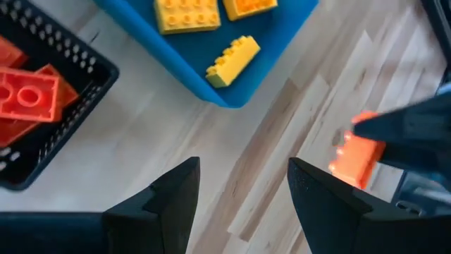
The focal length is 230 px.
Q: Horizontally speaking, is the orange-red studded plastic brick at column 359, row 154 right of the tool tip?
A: Yes.
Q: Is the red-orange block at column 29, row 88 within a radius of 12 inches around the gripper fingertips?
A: Yes.
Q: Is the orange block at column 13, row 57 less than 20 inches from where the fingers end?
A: Yes.
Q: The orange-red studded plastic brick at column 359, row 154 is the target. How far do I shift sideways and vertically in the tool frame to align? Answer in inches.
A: Right: 4.4 inches, down: 1.5 inches.
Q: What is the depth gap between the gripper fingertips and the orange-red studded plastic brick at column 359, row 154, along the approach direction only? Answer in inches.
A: 3.6 inches.
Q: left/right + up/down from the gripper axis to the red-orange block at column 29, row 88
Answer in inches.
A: Left: 5.9 inches, up: 1.1 inches.
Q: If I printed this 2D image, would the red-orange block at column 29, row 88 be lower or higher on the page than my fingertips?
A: Higher.
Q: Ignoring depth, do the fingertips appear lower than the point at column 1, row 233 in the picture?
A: No.
